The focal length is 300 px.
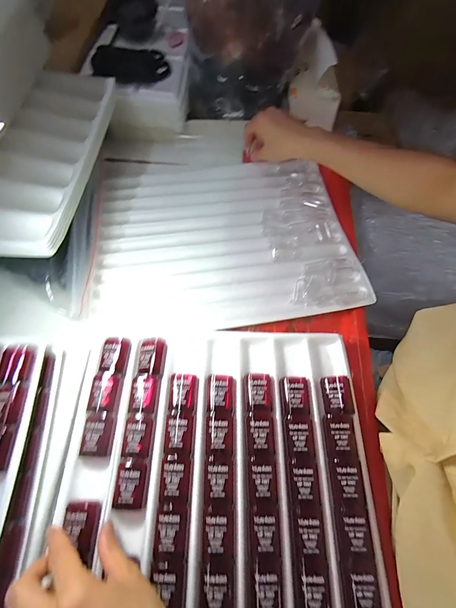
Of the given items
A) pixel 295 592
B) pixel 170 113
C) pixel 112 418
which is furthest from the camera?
pixel 170 113

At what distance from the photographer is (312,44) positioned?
0.520 m

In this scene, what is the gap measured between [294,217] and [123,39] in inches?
19.74

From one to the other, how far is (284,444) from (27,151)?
18.33 inches

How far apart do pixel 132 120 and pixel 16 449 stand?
525 millimetres

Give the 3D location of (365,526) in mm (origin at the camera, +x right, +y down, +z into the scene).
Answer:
(127, 205, 275)

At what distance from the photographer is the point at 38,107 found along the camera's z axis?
414 millimetres

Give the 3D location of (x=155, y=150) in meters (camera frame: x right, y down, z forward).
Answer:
(-0.137, -0.290, 0.562)

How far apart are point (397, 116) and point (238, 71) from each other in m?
1.165

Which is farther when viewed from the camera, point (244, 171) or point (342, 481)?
point (244, 171)

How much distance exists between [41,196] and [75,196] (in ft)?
0.119

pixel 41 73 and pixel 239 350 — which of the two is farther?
pixel 41 73

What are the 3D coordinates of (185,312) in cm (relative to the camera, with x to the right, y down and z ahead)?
(-6.0, 1.1, 41.4)

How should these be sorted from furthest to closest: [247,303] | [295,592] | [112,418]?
[247,303] > [112,418] > [295,592]

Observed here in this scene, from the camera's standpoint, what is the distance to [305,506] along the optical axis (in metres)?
0.281

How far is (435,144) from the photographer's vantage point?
1144 millimetres

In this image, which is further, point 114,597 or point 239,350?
point 239,350

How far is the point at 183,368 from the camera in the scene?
0.352 meters

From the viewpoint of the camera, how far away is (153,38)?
0.591 metres

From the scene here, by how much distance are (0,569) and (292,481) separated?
28.3cm

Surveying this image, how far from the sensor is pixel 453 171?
1.175ft

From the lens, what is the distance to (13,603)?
0.210 m

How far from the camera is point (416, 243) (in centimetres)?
69.2
